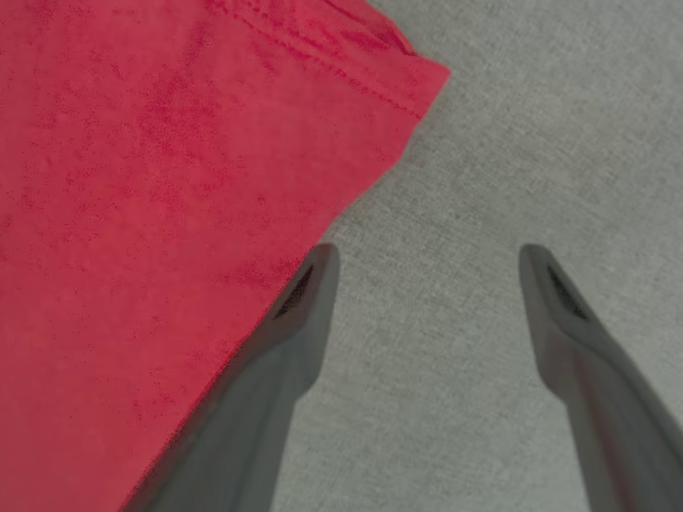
distance from camera to the point at [242, 223] - 149 mm.
depth order the point at [487, 487] vs the point at [268, 208] - farther - The point at [487, 487].
camera depth of the point at [4, 298] - 150 mm.
the point at [72, 385] distance to camera - 162 mm.
distance between the point at [681, 282] and the point at [268, 208] - 178 mm.
farther one between the point at [18, 225] and the point at [681, 282] - The point at [681, 282].
the point at [18, 225] / the point at [4, 298] distance - 24 mm.
real distance the point at [487, 487] to the point at [242, 223] - 162 mm.
